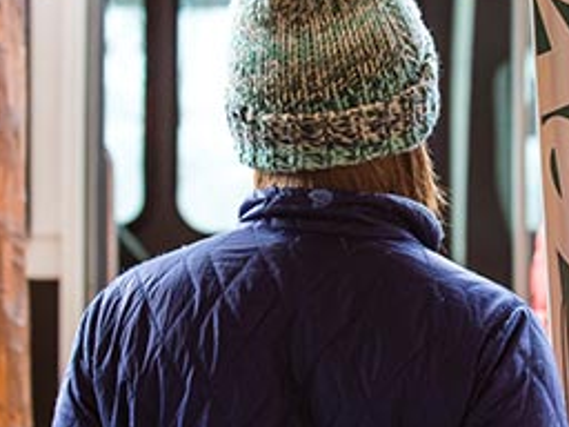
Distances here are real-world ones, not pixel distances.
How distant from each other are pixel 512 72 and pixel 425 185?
664cm

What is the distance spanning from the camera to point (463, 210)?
1061 centimetres

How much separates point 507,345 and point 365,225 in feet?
0.66

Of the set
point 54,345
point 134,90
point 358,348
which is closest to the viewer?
point 358,348

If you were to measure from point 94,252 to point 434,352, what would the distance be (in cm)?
536

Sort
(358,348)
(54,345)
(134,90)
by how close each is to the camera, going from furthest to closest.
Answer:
(134,90) > (54,345) > (358,348)

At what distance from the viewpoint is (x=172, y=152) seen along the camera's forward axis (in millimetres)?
10537

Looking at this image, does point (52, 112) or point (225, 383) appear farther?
point (52, 112)

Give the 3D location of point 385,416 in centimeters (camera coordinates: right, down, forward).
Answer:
(9, 18, 341)

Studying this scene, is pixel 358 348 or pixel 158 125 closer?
pixel 358 348

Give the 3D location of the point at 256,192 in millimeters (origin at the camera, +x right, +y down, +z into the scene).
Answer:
(-26, -20, 3670)

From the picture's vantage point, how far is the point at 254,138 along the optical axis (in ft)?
11.9

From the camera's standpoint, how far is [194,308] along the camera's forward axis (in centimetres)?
355

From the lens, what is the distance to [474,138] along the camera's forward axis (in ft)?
35.1

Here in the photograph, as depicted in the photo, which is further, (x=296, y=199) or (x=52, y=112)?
(x=52, y=112)

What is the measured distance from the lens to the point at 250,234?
362cm

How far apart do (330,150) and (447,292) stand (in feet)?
0.58

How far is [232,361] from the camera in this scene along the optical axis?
137 inches

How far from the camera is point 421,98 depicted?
3.64 meters

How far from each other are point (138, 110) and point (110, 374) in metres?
6.95

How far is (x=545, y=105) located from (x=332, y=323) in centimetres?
150

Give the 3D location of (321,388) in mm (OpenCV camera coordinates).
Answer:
(32, 154, 3443)

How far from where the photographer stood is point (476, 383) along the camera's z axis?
3413mm
